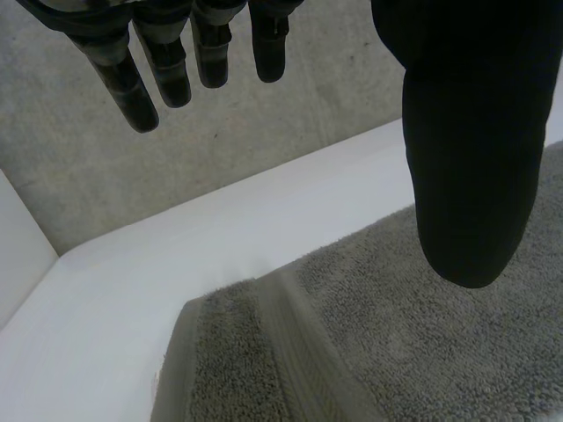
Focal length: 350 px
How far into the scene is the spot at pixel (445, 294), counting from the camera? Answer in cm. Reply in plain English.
From the look of it, the spot at pixel (445, 294) is 23.7 centimeters from the camera.
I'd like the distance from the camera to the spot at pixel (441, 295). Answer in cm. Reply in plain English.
The spot at pixel (441, 295) appears at a camera distance of 23.7 centimeters.
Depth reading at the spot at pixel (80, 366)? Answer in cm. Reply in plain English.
The estimated depth of the spot at pixel (80, 366) from the camera is 29.6 centimeters.
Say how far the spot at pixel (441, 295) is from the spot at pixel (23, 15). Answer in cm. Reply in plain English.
Taking depth into account, the spot at pixel (441, 295) and the spot at pixel (23, 15) are 69.0 centimeters apart.
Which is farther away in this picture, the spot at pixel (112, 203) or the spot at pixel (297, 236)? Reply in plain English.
Looking at the spot at pixel (112, 203) and the spot at pixel (297, 236), the one further back is the spot at pixel (112, 203).
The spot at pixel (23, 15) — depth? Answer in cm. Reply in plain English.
The spot at pixel (23, 15) has a depth from the camera of 52.9 centimeters.
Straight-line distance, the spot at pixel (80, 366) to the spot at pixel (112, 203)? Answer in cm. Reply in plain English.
distance from the spot at pixel (80, 366) to the spot at pixel (112, 203) is roughly 41.0 centimeters
